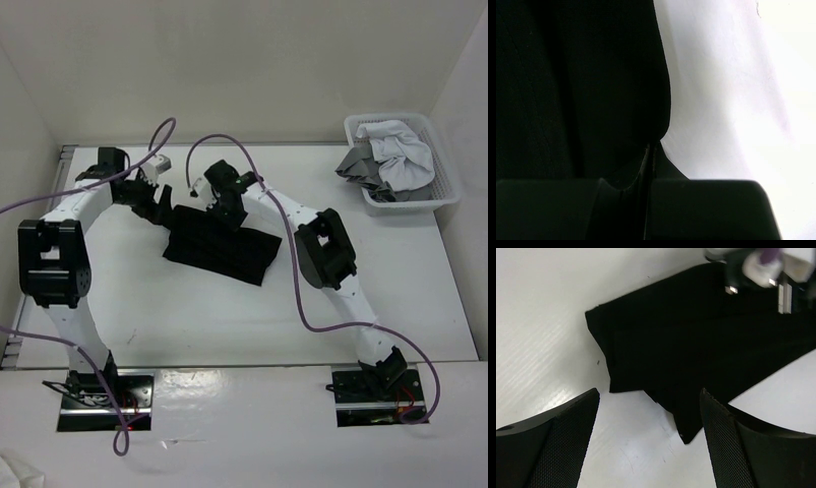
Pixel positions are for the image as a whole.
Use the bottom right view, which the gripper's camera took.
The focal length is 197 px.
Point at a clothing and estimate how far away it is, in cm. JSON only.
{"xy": [696, 338], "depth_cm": 23.0}
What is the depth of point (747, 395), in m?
0.264
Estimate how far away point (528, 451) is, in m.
0.067
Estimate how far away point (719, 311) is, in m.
0.236
